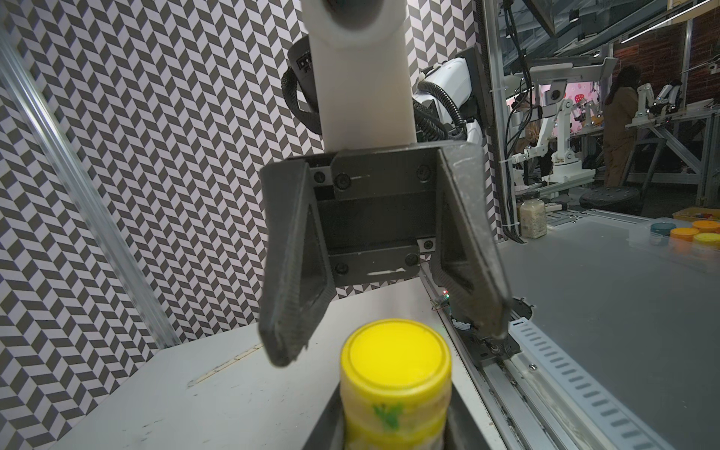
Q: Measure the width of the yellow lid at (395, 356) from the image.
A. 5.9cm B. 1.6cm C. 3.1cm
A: C.
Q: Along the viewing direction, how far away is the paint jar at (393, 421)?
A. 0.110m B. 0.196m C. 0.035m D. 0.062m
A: D.
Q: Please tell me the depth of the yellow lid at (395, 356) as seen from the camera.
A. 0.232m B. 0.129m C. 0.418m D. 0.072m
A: D.
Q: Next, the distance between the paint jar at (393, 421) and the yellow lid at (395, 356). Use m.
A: 0.015m
